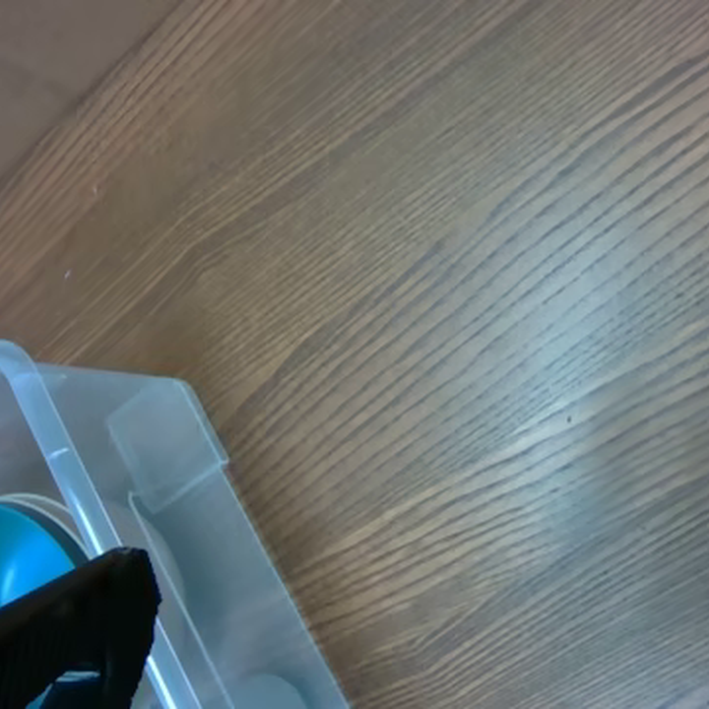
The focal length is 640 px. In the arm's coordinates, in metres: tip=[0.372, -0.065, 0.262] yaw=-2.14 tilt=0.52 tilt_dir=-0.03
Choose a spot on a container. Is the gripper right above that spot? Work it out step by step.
Container: pixel (136, 491)
Where the gripper would land: (589, 421)
Gap right in the picture ≈ -0.291 m
Gap up in the picture ≈ -0.056 m
Picture right, in the arm's axes = (cos(yaw), sin(yaw)) = (cos(-2.14), sin(-2.14)) = (-0.539, -0.842)
Picture up, in the arm's axes = (-sin(yaw), cos(yaw)) = (0.842, -0.539)
Move = gap right · picture right + gap up · picture up = -0.291 · (-0.539, -0.842) + (-0.056) · (0.842, -0.539) = (0.110, 0.275) m
New position = tip + move = (0.372, -0.065) + (0.110, 0.275) = (0.482, 0.210) m
Length of the move = √(0.110² + 0.275²) = 0.296 m
Lined up (within 0.02 m)? 0.296 ≥ 0.02, so no
